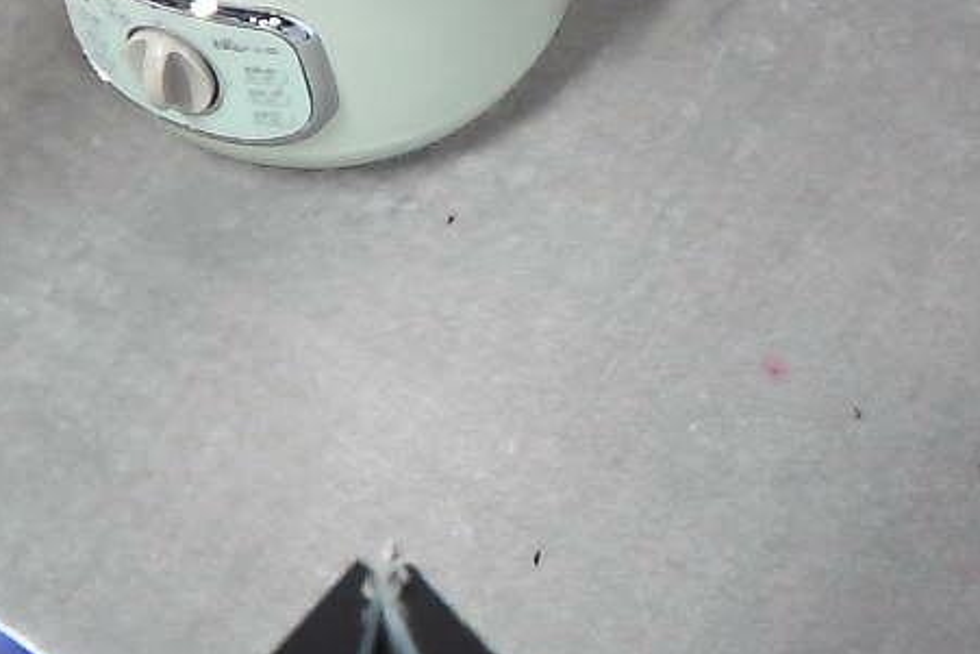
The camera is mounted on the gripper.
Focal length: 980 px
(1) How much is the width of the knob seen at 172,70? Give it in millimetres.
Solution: 28 mm
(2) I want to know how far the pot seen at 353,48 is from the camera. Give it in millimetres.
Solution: 381 mm
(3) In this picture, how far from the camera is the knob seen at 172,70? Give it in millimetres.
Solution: 388 mm
